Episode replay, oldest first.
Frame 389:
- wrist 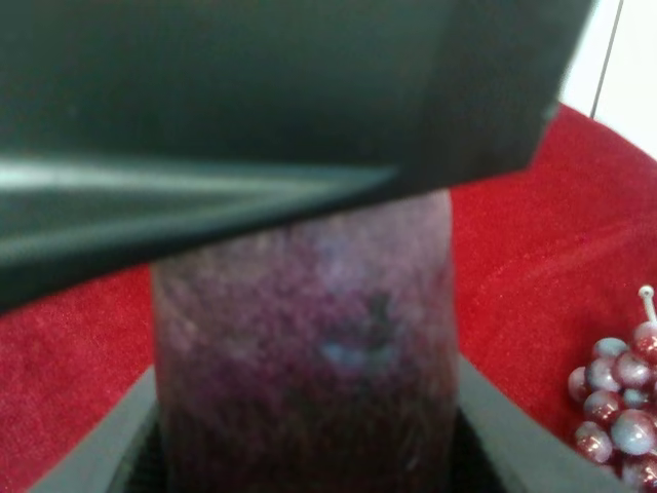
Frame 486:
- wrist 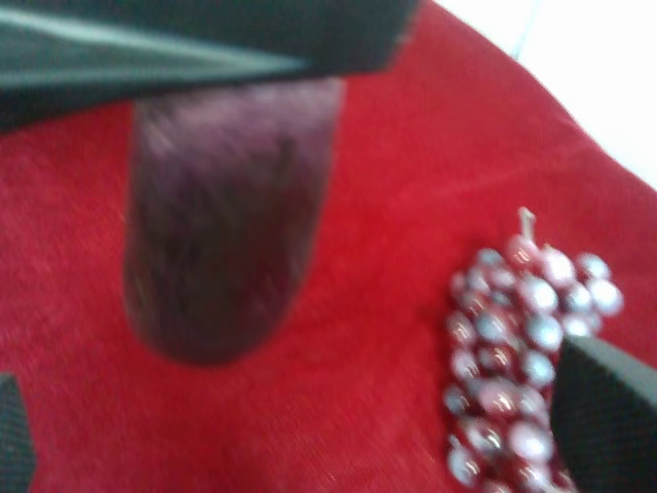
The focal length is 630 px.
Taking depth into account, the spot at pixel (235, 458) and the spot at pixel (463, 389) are 5.0 in apart.
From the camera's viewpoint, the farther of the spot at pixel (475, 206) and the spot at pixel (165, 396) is the spot at pixel (475, 206).
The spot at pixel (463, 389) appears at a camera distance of 13.6 in.
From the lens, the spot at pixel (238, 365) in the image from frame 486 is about 14.3 in away.
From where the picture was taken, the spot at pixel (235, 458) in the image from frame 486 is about 13.3 in away.
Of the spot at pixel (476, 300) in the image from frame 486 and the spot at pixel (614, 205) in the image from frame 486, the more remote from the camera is the spot at pixel (614, 205) in the image from frame 486.
